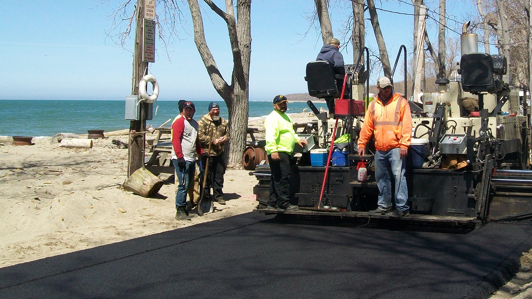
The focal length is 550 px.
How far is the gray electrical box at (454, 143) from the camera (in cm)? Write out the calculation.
Endpoints: (438, 144), (466, 144)
True span ≈ 34.8 cm
Span in the image = 466 - 438 = 28 px
Depth = focal length × true span / span in the image = 550 × 34.8 / 28 = 683.6 cm
